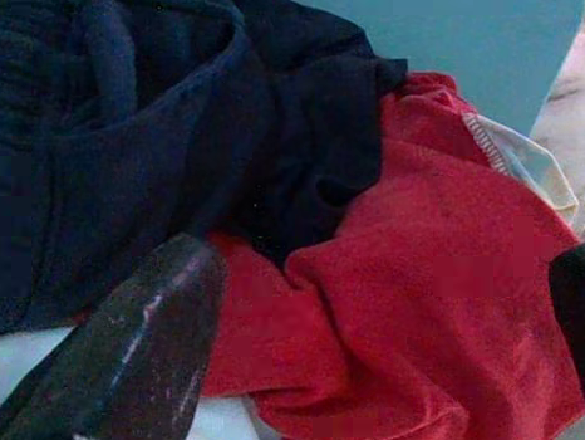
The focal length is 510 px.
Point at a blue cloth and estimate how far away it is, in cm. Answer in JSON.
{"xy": [128, 116], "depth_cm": 17.7}
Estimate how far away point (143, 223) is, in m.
0.173
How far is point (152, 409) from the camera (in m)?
0.068
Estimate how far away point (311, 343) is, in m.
0.163
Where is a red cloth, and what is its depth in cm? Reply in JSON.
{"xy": [404, 350], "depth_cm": 15.7}
